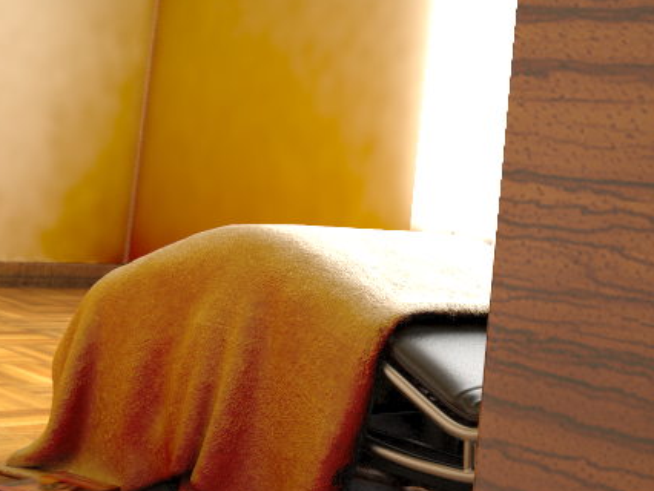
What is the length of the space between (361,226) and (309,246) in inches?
101

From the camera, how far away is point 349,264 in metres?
2.26

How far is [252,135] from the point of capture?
5.30 metres

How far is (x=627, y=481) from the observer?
23 centimetres

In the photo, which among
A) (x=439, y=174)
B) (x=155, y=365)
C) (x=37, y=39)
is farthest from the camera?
(x=37, y=39)

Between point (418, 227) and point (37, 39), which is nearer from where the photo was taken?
point (418, 227)

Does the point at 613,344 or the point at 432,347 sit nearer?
the point at 613,344

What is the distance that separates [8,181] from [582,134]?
17.6 feet

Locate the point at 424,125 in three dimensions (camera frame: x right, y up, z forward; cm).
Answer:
(33, 40, 454)

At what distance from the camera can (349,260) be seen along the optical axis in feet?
7.49

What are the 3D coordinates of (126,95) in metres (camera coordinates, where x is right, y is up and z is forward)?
(-0.85, 0.63, 5.75)

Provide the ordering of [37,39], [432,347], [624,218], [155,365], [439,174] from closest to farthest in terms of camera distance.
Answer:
[624,218] → [432,347] → [155,365] → [439,174] → [37,39]

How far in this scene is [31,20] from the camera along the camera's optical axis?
17.7 feet

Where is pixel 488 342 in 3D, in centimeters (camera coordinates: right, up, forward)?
(3, -2, 25)

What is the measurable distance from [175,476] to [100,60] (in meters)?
3.55

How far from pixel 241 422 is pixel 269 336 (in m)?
0.14

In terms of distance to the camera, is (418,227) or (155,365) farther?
(418,227)

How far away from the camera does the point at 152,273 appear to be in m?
2.50

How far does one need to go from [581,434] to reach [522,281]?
0.03 m

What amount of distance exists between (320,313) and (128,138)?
3735 millimetres

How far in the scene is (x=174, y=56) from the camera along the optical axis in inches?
224

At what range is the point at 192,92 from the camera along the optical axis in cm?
558

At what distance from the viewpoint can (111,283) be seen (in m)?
2.60
